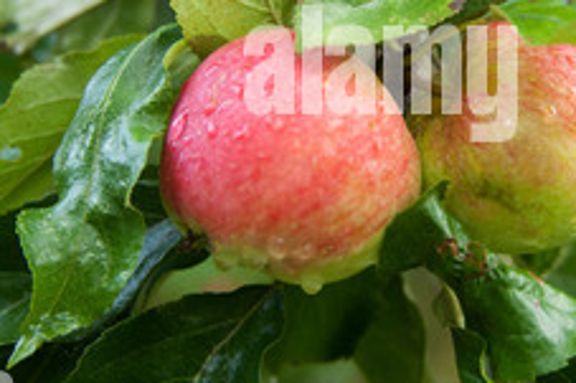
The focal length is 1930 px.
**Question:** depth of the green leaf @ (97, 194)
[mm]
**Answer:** 476mm

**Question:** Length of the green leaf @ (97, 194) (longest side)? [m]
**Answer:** 0.090m

